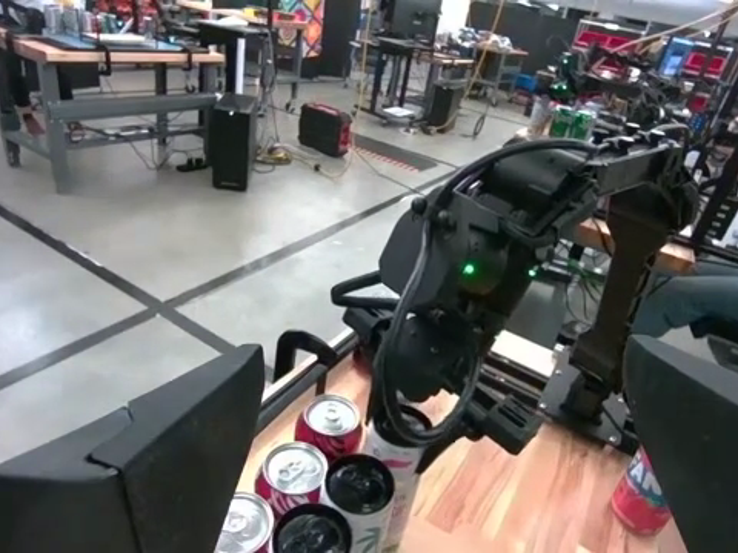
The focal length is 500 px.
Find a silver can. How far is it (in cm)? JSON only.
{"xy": [249, 523], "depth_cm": 37.0}
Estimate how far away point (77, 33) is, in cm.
308.8
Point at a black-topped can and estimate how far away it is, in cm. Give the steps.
Position in the image: (359, 486)
Edge pixels: (321, 495), (390, 509)
Size in the image = √((390 − 321)² + (509 − 495)²) = 70 px
True size ≈ 5.2 cm
Distance from the camera = focal length × true size / size in the image = 500 × 5.2 / 70 = 37.1 cm
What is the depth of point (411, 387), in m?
0.35
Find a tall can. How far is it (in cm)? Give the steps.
Position in the image: (294, 467)
Edge pixels: (256, 489), (327, 463)
Size in the image = √((327 − 256)² + (489 − 463)²) = 76 px
True size ≈ 6.1 cm
Distance from the camera = focal length × true size / size in the image = 500 × 6.1 / 76 = 40.1 cm
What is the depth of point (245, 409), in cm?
9.7
